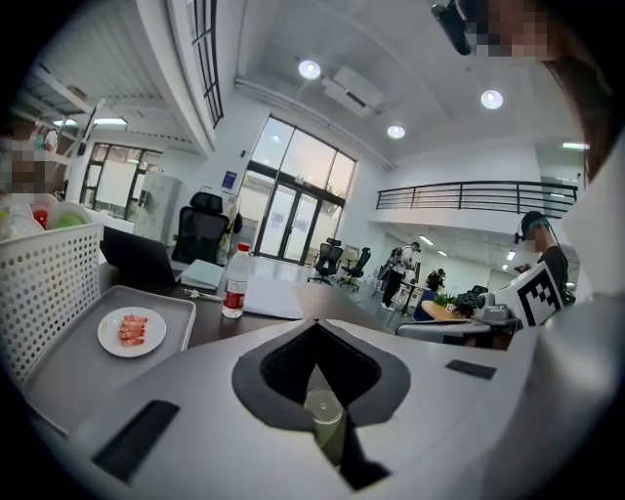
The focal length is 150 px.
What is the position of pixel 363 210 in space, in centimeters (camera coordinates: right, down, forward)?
(173.5, -130.6, 499.1)

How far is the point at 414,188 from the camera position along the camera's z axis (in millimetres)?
3945

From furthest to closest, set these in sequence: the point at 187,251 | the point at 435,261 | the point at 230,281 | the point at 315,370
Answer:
the point at 435,261
the point at 187,251
the point at 230,281
the point at 315,370

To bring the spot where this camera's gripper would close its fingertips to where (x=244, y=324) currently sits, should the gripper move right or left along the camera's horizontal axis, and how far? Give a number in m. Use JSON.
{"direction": "left", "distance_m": 0.211}

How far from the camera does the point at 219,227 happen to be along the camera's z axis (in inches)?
51.91

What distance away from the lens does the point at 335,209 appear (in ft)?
16.044

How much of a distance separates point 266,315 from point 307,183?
4494 millimetres

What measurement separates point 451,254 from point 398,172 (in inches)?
131.70

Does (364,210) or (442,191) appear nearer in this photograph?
(442,191)

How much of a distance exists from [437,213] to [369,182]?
2593 millimetres

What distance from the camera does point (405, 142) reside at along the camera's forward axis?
12.589 feet

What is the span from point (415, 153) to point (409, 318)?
517.2 centimetres

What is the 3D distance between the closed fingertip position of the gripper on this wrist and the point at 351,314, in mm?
613

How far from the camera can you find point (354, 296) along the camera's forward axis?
3.327 meters

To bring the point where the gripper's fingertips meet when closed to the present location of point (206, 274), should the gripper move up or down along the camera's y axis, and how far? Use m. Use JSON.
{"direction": "down", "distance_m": 0.058}

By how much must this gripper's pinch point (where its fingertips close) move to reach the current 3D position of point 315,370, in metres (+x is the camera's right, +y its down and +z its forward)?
(-0.005, 0.239, 0.179)

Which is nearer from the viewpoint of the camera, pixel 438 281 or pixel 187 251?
pixel 187 251

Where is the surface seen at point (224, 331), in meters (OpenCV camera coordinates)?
(-0.235, 0.219, 0.317)

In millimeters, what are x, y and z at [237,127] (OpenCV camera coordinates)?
(-2015, -3152, 2977)

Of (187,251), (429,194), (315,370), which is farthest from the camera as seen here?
(429,194)

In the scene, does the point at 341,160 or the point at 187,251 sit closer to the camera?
the point at 187,251

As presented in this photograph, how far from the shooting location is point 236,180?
3.276 metres

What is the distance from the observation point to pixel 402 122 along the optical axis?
3235mm

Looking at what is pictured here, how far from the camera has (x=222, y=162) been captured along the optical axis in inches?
118.90

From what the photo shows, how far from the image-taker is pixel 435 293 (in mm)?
1478

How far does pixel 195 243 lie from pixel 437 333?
1.663 meters

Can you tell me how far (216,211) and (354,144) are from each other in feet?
16.173
